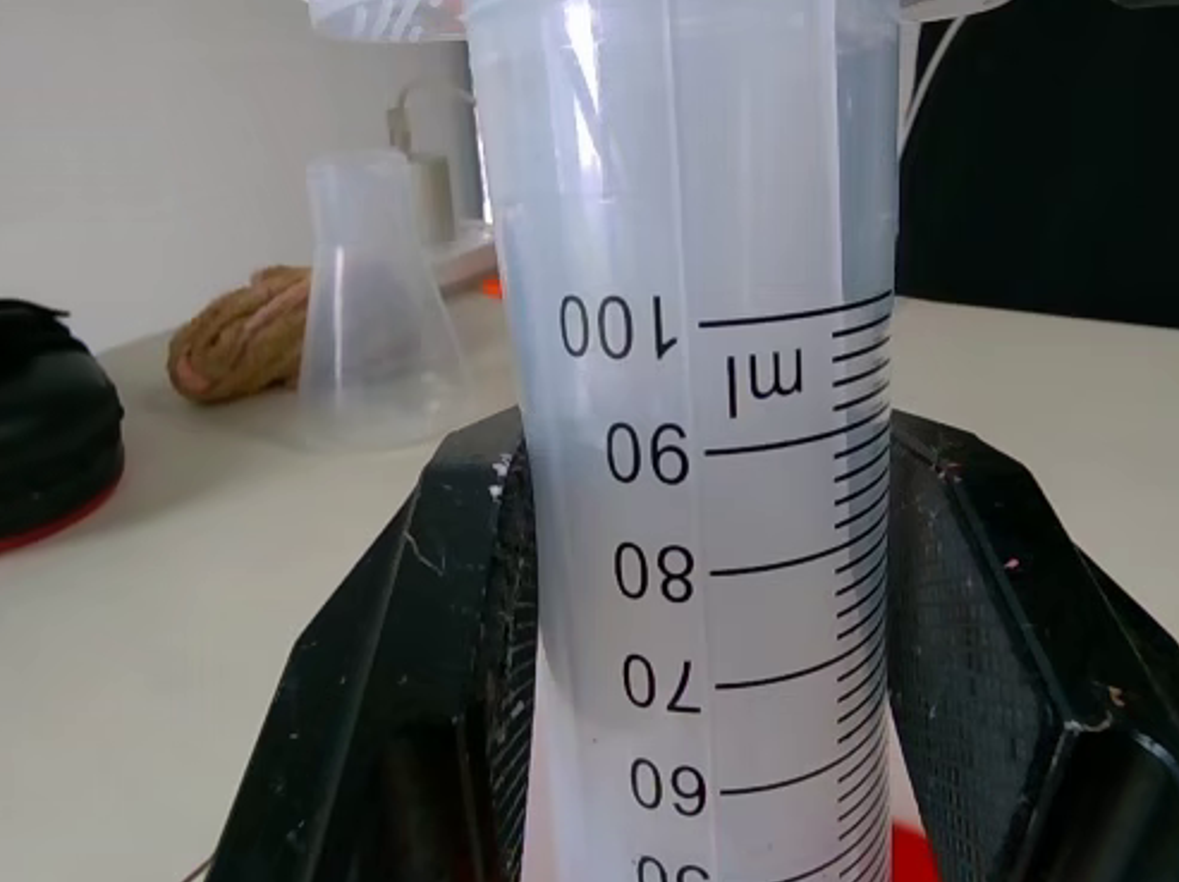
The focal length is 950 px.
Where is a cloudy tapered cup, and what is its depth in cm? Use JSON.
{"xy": [367, 297], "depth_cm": 43.8}
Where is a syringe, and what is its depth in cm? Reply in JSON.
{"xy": [685, 381], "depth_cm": 7.6}
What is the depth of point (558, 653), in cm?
9.0
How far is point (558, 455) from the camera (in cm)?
8.3
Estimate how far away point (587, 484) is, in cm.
8.1
